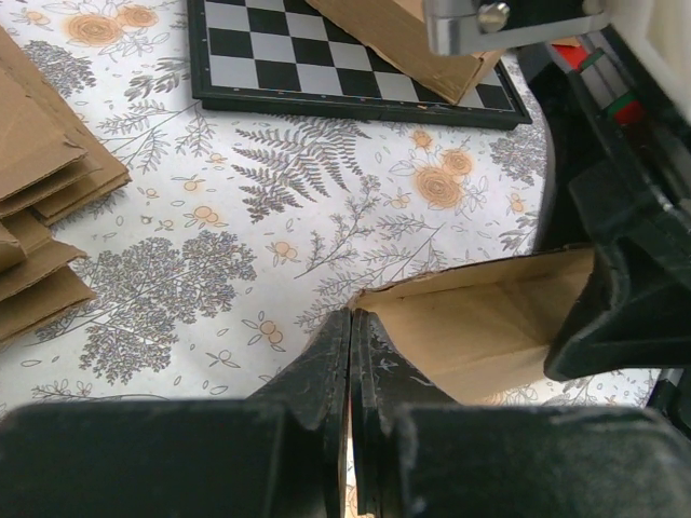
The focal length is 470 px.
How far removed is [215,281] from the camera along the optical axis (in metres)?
0.303

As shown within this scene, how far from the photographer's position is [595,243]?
123 millimetres

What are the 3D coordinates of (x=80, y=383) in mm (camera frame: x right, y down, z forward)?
(-142, 67, 253)

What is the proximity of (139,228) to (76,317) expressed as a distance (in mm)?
69

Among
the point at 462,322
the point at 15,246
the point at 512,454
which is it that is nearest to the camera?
the point at 512,454

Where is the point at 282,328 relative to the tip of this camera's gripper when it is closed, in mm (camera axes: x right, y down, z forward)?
(-44, 24, 149)

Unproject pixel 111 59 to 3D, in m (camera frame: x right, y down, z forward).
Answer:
(-0.187, -0.160, 0.378)

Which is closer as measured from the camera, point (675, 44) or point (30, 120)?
point (675, 44)

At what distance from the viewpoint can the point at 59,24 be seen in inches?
15.09

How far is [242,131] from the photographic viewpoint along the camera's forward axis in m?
0.375

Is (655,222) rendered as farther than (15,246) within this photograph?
No

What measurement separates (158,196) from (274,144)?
0.102 m

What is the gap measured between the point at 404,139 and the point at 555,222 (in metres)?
0.257

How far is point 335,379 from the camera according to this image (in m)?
0.088

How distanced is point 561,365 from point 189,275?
22.3 cm

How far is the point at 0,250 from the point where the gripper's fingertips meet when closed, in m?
0.168

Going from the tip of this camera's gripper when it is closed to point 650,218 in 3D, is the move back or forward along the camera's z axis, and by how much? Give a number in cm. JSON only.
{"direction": "back", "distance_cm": 4.3}

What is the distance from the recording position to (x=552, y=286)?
186 mm

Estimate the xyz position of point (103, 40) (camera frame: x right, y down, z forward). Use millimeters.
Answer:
(-198, -179, 387)

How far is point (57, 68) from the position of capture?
0.360m

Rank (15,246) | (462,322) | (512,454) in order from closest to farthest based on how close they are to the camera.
(512,454), (462,322), (15,246)

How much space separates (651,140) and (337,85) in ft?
1.069

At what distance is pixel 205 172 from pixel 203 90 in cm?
6.6

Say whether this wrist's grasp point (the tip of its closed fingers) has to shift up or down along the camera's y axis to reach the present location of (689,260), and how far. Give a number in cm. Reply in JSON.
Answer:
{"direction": "up", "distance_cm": 2.0}

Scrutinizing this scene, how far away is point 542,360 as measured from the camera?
7.36 inches

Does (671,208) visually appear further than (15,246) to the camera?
No

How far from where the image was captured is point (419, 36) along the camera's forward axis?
0.406 metres
